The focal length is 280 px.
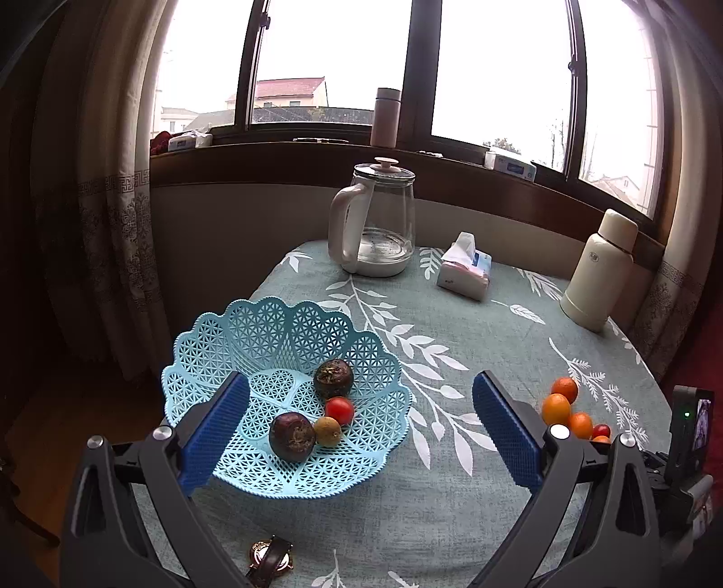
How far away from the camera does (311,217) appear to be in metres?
0.700

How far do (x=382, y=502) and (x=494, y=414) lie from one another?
154 millimetres

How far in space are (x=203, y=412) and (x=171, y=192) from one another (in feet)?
2.948

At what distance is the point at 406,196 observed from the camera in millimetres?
457

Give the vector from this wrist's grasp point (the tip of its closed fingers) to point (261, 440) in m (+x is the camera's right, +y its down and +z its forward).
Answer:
(-0.085, 0.090, 0.078)

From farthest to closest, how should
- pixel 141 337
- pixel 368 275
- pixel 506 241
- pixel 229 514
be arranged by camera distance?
1. pixel 141 337
2. pixel 506 241
3. pixel 368 275
4. pixel 229 514

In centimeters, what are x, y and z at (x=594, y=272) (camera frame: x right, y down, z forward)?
(46.2, -4.7, 39.8)

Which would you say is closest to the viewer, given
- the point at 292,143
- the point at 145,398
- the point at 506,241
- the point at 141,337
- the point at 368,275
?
the point at 368,275

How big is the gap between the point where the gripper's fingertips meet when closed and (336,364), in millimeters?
147

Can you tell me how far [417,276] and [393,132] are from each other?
1.237 ft

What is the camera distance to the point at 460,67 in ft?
1.903

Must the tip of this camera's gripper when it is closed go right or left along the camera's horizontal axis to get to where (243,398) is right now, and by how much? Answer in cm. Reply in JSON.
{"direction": "left", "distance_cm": 4.9}

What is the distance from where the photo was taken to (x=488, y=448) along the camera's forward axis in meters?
0.229

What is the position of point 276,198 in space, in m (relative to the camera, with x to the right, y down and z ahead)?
(-0.219, -0.259, 0.683)

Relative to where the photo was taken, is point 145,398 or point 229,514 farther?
point 145,398

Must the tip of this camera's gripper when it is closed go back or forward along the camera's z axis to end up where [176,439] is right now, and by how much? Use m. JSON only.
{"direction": "back", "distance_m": 0.068}

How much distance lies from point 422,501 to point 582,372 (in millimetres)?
334

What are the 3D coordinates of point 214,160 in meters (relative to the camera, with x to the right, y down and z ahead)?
(-0.409, -0.383, 0.643)

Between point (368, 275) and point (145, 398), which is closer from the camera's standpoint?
point (368, 275)

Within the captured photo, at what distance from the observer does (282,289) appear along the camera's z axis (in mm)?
408

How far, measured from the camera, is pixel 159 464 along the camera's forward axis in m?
0.049

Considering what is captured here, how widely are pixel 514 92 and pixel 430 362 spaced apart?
859 mm

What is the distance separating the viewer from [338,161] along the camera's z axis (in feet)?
2.045

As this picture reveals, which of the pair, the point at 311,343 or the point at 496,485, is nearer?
the point at 496,485

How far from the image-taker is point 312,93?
0.671 meters

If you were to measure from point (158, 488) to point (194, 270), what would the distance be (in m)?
0.931

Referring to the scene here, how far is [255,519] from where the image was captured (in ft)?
0.492
